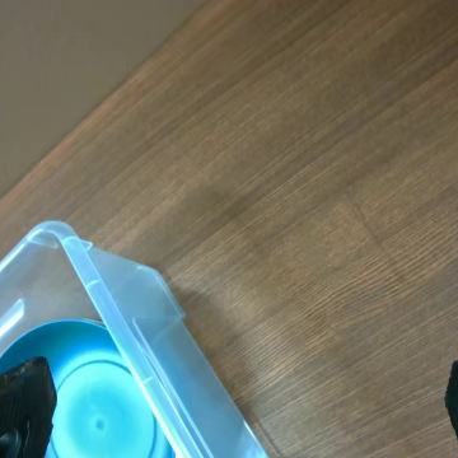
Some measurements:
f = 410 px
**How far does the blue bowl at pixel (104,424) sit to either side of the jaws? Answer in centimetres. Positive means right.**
-14.5

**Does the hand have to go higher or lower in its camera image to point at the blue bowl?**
down

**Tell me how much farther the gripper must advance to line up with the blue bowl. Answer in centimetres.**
19.5

